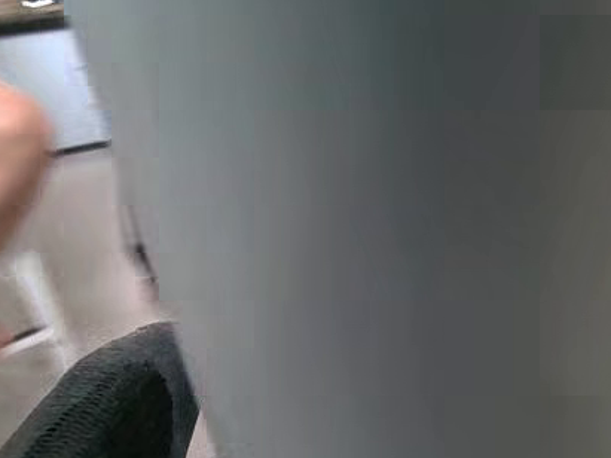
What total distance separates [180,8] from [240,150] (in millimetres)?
11

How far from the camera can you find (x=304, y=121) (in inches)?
1.86

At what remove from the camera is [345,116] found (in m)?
0.05

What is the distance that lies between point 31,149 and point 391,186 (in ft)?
3.31

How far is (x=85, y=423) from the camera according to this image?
0.07m

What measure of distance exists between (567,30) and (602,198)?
1.3 cm

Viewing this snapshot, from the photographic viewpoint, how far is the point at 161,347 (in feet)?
0.25

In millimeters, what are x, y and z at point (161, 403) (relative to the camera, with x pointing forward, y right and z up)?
(75, -18, -21)

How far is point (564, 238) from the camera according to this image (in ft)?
0.15

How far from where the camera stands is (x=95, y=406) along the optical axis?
6.8cm

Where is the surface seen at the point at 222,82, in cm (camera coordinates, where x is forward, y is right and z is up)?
(4.9, -0.6, 1.1)

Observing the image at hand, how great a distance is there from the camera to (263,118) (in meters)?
0.05

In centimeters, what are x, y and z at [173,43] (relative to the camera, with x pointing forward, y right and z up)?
(5.0, -1.0, 1.4)

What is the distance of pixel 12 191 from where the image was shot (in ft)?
3.13

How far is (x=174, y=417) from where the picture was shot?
0.256 feet
